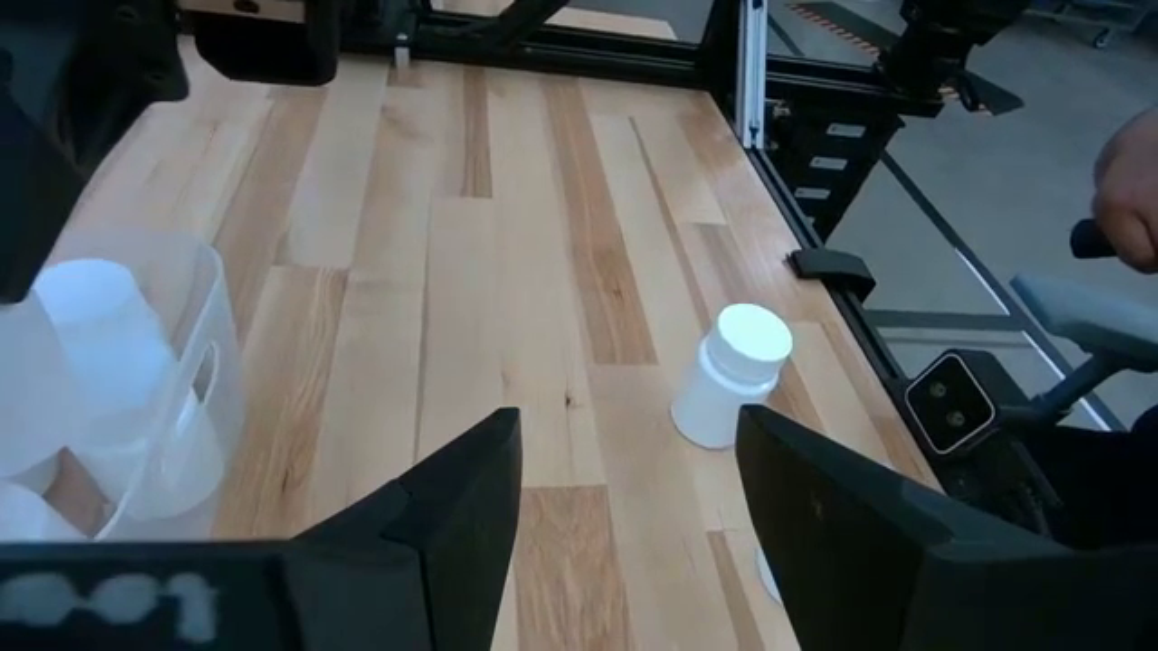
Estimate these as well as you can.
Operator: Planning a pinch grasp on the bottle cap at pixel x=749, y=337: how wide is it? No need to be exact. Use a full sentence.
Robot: The width across the bottle cap at pixel x=749, y=337 works out to 0.03 m.
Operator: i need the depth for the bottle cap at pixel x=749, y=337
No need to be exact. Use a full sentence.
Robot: The range from the camera to the bottle cap at pixel x=749, y=337 is 0.26 m.
